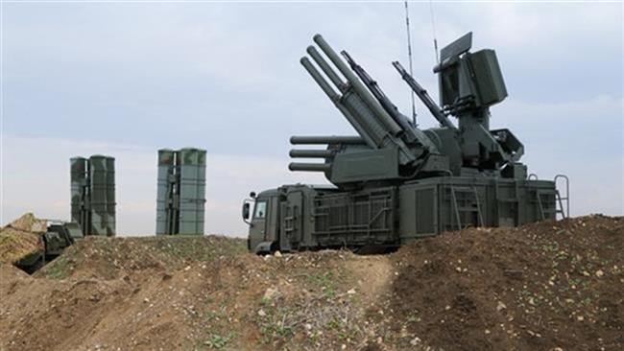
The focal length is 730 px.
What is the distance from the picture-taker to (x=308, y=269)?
1105 centimetres

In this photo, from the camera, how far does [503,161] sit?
15.0 metres

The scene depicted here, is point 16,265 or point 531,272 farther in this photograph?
point 16,265

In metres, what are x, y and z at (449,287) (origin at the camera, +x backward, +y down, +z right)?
(-9.76, 1.49, 1.83)

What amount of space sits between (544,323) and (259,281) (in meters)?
3.99

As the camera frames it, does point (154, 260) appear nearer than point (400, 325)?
No

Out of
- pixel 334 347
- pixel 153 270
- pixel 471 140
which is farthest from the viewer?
pixel 153 270

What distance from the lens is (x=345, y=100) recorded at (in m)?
16.4

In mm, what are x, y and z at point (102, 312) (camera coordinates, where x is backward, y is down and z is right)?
(-12539, 2339, -3586)

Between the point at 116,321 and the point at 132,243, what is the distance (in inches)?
552

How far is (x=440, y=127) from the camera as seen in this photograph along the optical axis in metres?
15.8

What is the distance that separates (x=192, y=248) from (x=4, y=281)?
9.74m

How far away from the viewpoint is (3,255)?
2148cm

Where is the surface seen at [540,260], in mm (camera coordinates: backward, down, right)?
(-10352, 1199, 3231)

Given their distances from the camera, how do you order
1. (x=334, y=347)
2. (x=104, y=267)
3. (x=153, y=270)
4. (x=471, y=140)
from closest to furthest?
(x=334, y=347) → (x=471, y=140) → (x=153, y=270) → (x=104, y=267)

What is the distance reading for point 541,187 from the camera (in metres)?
14.3

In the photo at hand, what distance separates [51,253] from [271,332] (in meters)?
15.2

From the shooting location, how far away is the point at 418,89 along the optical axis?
55.0 ft

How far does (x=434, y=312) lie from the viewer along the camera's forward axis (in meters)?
9.35

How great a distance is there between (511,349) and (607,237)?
12.1 feet

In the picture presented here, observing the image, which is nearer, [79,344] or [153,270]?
[79,344]

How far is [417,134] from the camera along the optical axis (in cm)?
1490

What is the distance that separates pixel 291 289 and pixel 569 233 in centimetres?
438
